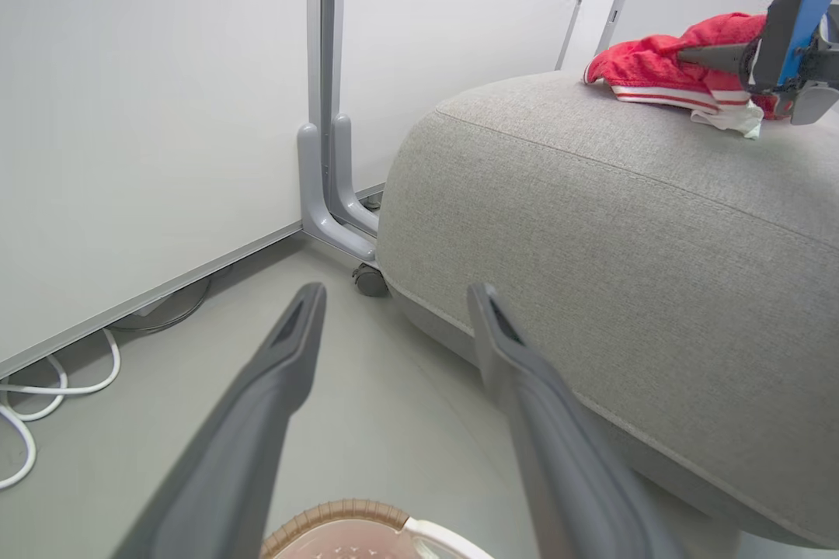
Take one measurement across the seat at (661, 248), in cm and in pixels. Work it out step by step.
Physical size ≈ 33.5 cm
Endpoints: (631, 457), (682, 113)
Size in pixels = √((682 - 631)² + (457 - 113)²) = 348 px
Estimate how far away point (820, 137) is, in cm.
34.8
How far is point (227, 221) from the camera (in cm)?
53.5
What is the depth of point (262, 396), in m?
0.07
